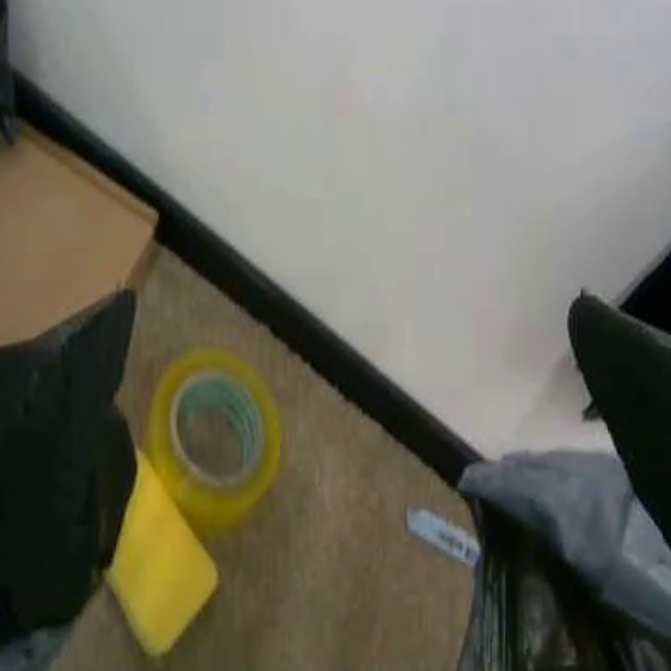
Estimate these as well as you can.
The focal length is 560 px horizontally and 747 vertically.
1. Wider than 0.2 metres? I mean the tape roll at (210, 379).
no
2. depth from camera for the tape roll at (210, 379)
roughly 521 millimetres
